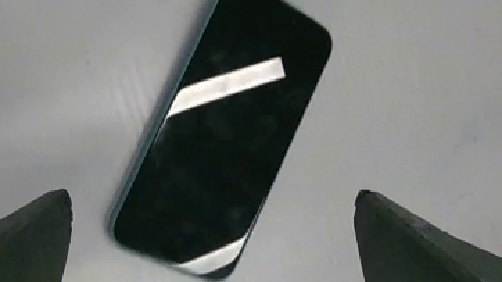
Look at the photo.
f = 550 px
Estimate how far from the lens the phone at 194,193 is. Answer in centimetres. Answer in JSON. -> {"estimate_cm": 27.3}
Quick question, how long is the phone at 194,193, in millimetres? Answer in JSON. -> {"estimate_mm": 146}
